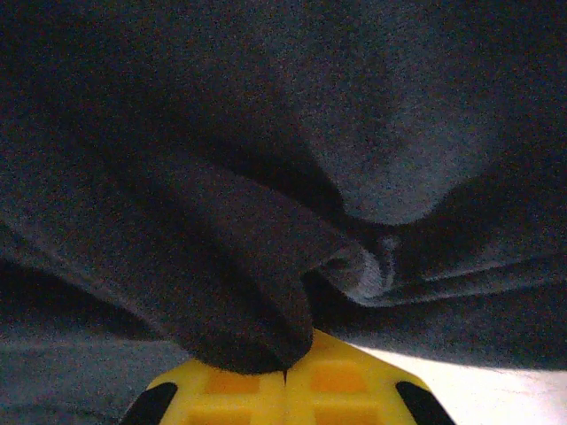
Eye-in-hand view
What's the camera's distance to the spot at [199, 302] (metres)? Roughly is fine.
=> 0.07 metres
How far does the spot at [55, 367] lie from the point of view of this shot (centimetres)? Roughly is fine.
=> 12 centimetres
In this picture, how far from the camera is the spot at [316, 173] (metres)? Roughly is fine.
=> 0.08 metres
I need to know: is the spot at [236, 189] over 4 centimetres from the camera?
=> Yep
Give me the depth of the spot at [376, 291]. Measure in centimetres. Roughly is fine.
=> 9 centimetres
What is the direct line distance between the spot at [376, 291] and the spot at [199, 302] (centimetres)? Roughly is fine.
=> 4 centimetres
